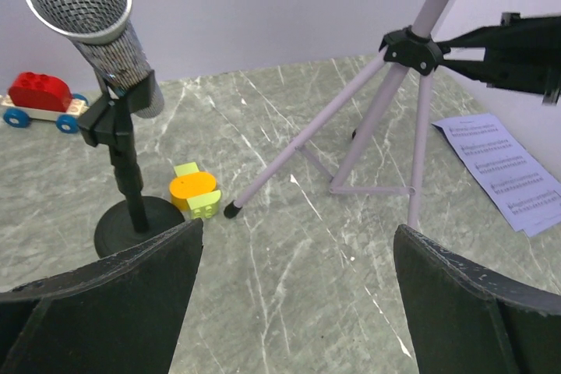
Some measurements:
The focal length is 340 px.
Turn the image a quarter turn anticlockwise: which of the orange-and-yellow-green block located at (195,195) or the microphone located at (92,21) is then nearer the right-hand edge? The orange-and-yellow-green block.
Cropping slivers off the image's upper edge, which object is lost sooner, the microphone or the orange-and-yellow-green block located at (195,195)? The microphone.
